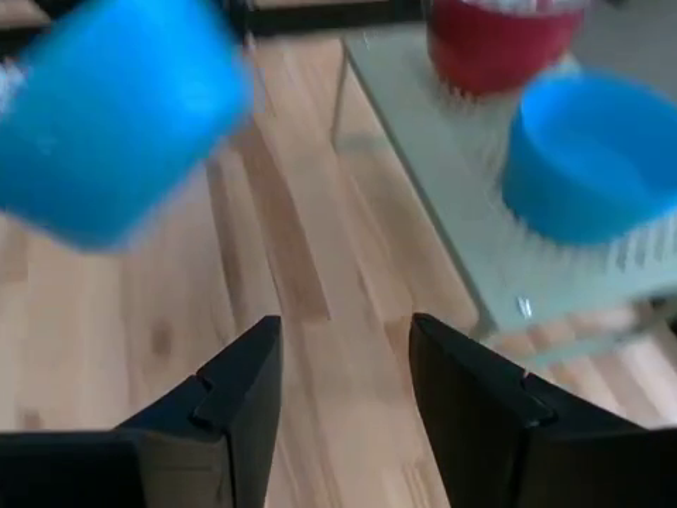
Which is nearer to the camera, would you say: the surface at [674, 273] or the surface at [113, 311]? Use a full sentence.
Measured from the camera, the closer of the surface at [674, 273] and the surface at [113, 311] is the surface at [674, 273].

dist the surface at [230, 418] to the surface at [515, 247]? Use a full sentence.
The 3D distance between the surface at [230, 418] and the surface at [515, 247] comes to 0.301 m.

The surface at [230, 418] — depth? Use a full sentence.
The depth of the surface at [230, 418] is 0.059 m.

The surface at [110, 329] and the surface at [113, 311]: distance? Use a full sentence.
Measured in 3D, the distance from the surface at [110, 329] to the surface at [113, 311] is 0.018 m.

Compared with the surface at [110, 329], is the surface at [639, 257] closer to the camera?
yes

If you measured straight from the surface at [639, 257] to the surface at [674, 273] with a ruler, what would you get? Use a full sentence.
Going straight from the surface at [639, 257] to the surface at [674, 273] covers 0.024 m.

